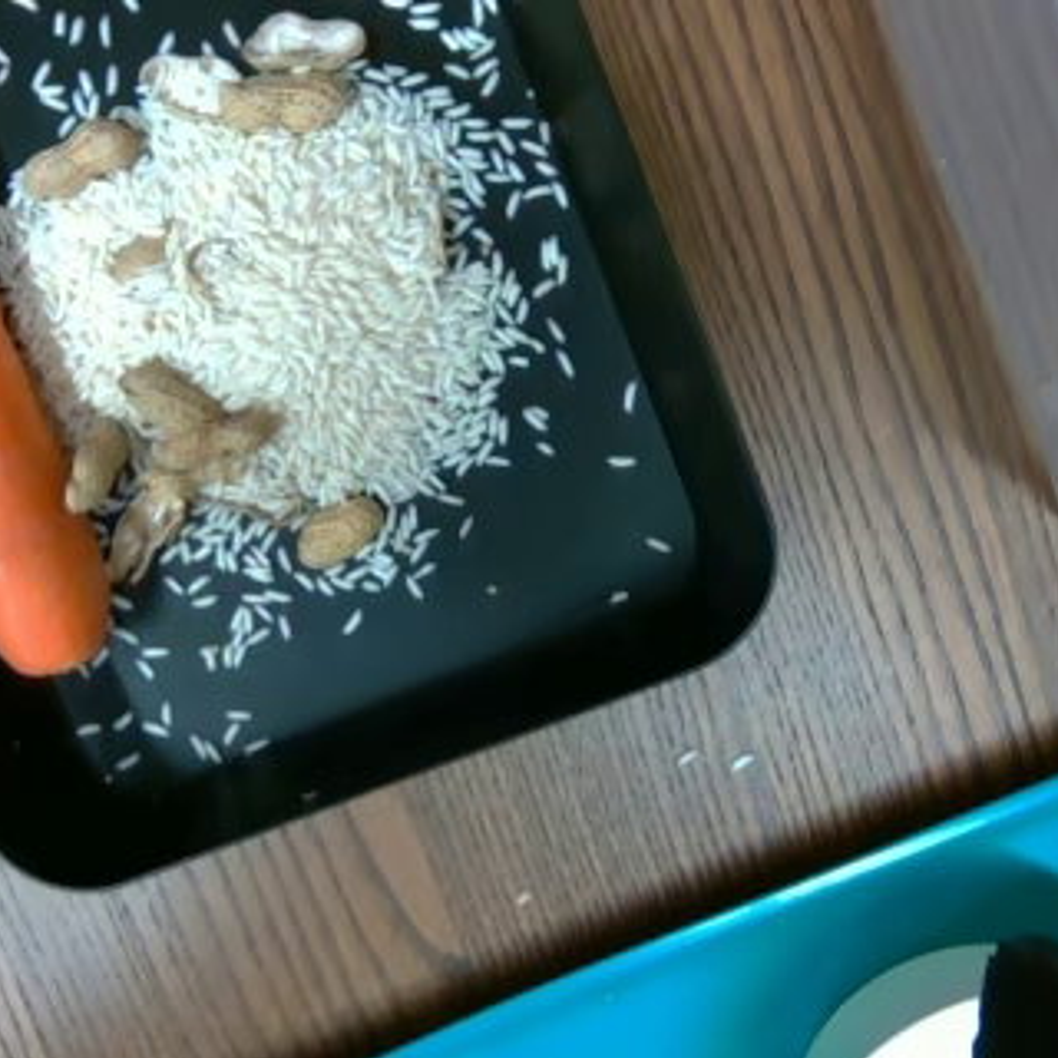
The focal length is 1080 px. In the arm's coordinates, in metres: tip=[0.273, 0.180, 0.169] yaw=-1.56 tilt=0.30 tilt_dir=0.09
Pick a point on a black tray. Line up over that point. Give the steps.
Black tray: pixel (474, 662)
Spot straight below the gripper: (486, 628)
Error right in the picture ≈ -0.003 m
Error up in the picture ≈ -0.009 m
Picture right, in the arm's axes = (cos(yaw), sin(yaw)) = (cos(-1.56), sin(-1.56)) = (0.011, -1.000)
Picture up, in the arm's axes = (-sin(yaw), cos(yaw)) = (1.000, 0.011)
Move = error right * picture right + error up * picture up = -0.003 * (0.011, -1.000) + (-0.009) * (1.000, 0.011) = (-0.009, 0.003) m
New position = tip + move = (0.273, 0.180) + (-0.009, 0.003) = (0.264, 0.183) m
Distance to move = sqrt((-0.009)^2 + 0.003^2) = 0.009 m
Lined up to begin with (within 0.02 m)? 0.009 < 0.02, so yes
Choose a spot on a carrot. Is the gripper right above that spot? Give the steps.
Carrot: pixel (24, 543)
Spot straight below the gripper: (486, 628)
Error right in the picture ≈ -0.103 m
Error up in the picture ≈ 0.022 m
Picture right, in the arm's axes = (cos(yaw), sin(yaw)) = (cos(-1.56), sin(-1.56)) = (0.011, -1.000)
Picture up, in the arm's axes = (-sin(yaw), cos(yaw)) = (1.000, 0.011)
Move = error right * picture right + error up * picture up = -0.103 * (0.011, -1.000) + 0.022 * (1.000, 0.011) = (0.021, 0.103) m
New position = tip + move = (0.273, 0.180) + (0.021, 0.103) = (0.294, 0.283) m
Distance to move = sqrt(0.021^2 + 0.103^2) = 0.105 m
Lined up (within 0.02 m)? 0.105 >= 0.02, so no
